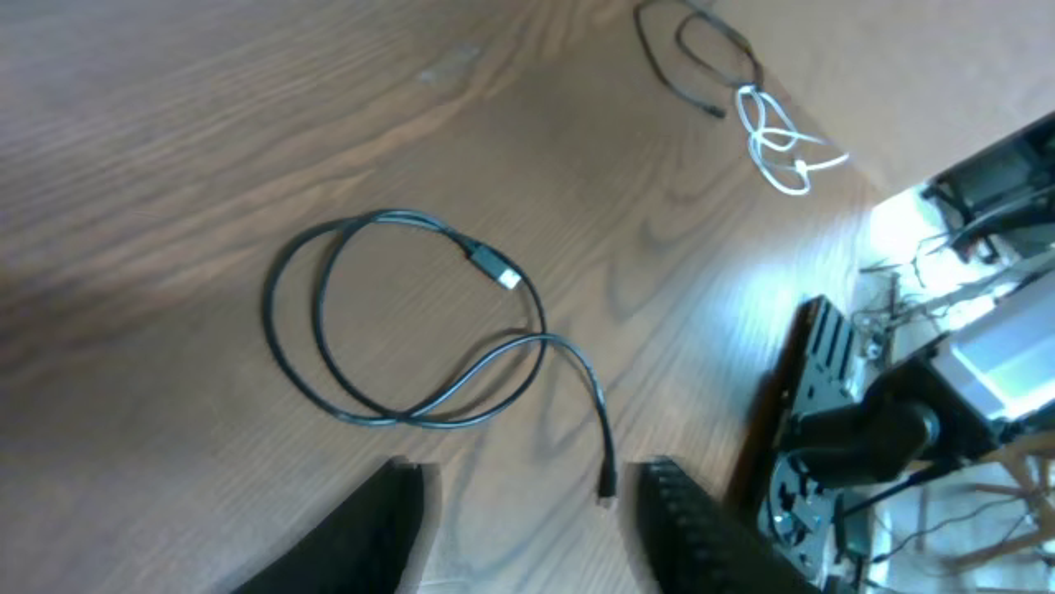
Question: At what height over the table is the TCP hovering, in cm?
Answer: approx. 23.9 cm

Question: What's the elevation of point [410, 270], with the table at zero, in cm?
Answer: approx. 0.0 cm

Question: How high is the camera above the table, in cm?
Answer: approx. 32.8 cm

